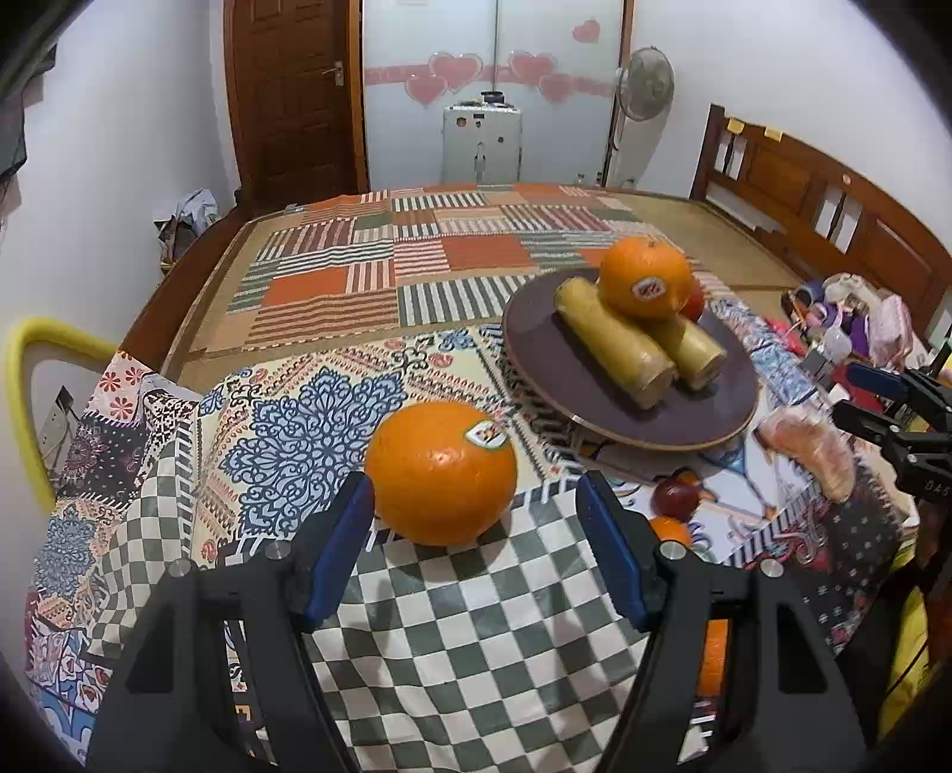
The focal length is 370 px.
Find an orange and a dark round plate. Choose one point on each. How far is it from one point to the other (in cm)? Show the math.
Orange: pixel (438, 462), depth ≈ 13.3 cm
Dark round plate: pixel (543, 350), depth ≈ 24.0 cm
Difference in the image plane ≈ 7.8 cm
Depth difference = 24.0 − 13.3 = 10.7 cm
Distance = √(difference in the image plane² + depth difference²) = √(7.8² + 10.7²) = 13.2 cm
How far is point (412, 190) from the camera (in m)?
1.097
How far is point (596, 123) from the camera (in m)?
1.717
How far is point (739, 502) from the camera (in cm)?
17.1
